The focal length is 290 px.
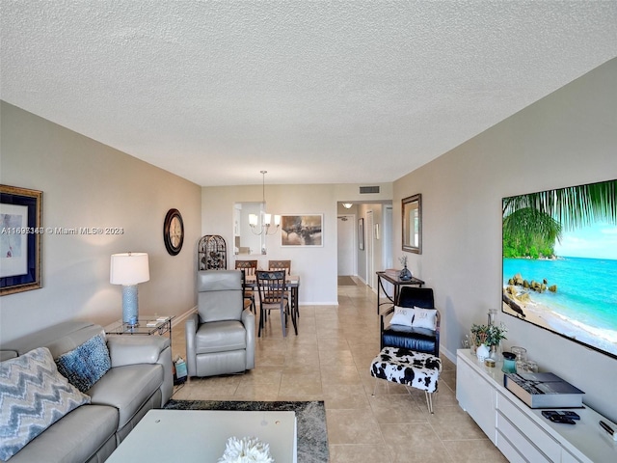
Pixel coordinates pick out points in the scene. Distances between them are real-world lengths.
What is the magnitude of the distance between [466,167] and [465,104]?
1.12 meters

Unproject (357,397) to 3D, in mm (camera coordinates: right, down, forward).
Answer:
(465, 1589, 2814)

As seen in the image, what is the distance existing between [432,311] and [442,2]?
9.40ft

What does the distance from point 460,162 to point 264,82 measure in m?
2.48

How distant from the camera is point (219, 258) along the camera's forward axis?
6.09 meters

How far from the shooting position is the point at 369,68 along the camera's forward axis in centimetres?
176

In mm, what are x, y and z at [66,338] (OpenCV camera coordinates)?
(-1890, 831, 2297)

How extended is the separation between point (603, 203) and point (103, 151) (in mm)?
4297

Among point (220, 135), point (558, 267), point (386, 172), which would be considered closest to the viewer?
point (558, 267)

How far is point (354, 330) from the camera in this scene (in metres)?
4.71

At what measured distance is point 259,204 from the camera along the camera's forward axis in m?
6.86

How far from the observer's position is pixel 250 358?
3.25 meters

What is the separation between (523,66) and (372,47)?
931 millimetres

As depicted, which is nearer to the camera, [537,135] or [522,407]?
[522,407]

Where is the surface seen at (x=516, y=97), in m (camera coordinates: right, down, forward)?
(1.51, -0.97, 2.14)

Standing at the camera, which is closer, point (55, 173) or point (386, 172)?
point (55, 173)

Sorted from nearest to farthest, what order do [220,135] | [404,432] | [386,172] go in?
[404,432], [220,135], [386,172]

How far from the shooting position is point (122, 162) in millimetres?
3588

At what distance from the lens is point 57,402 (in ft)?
5.74

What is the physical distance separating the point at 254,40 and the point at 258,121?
1.09 meters

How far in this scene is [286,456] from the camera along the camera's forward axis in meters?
1.54

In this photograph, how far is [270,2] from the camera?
124 cm
